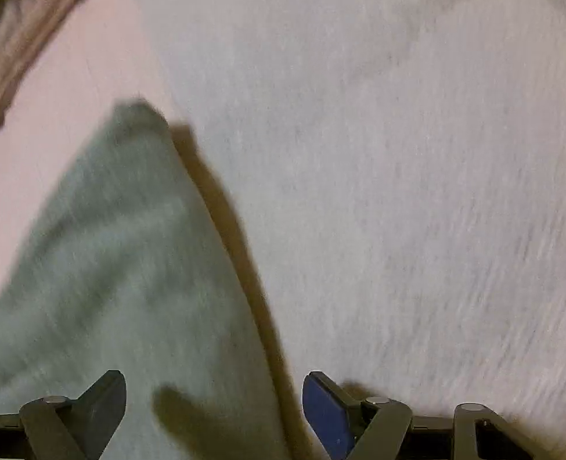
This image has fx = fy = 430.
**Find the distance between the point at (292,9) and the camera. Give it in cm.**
Seen from the camera, the point at (292,9) lies at a depth of 27.3 centimetres.

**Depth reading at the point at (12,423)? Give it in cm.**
The depth of the point at (12,423) is 7.1 centimetres.

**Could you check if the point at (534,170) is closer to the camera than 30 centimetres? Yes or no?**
Yes

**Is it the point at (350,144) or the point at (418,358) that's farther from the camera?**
Of the point at (350,144) and the point at (418,358), the more remote from the camera is the point at (350,144).

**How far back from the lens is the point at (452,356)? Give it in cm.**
The image puts the point at (452,356) at a depth of 15.8 centimetres.

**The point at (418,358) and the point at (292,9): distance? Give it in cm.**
In the real scene, the point at (418,358) and the point at (292,9) are separated by 23.6 centimetres, point to point.

